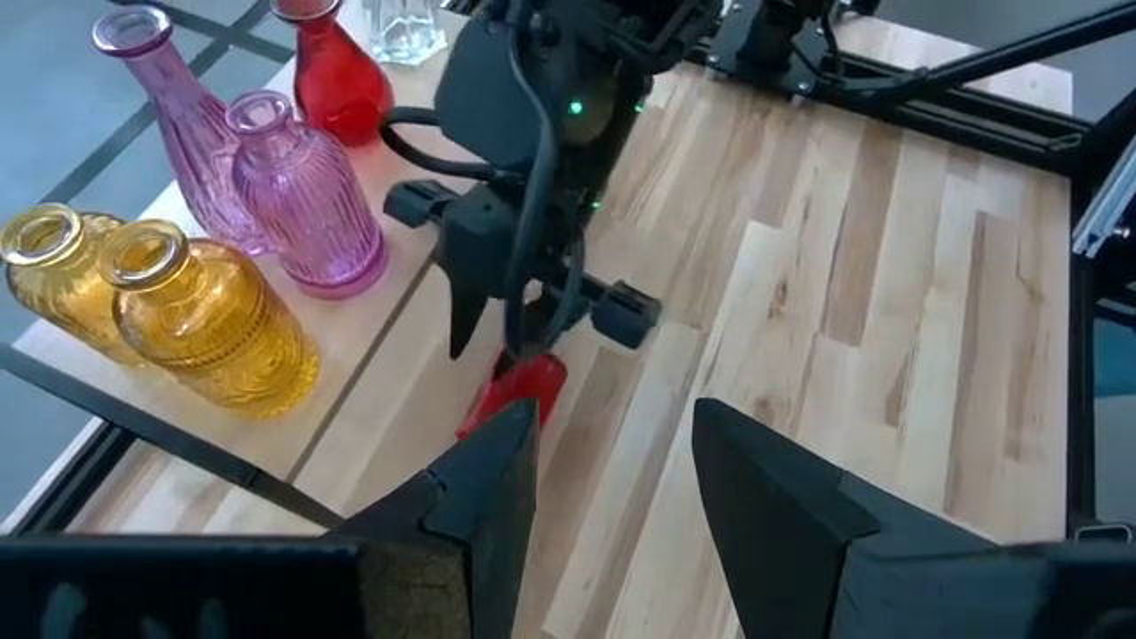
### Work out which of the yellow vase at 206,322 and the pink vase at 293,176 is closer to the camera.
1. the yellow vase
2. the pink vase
1

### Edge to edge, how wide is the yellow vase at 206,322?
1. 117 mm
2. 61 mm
2

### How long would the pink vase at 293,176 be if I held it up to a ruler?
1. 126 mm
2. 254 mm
1

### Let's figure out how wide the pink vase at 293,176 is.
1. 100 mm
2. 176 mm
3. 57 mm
3

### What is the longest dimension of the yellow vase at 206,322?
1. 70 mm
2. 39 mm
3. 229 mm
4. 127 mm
4

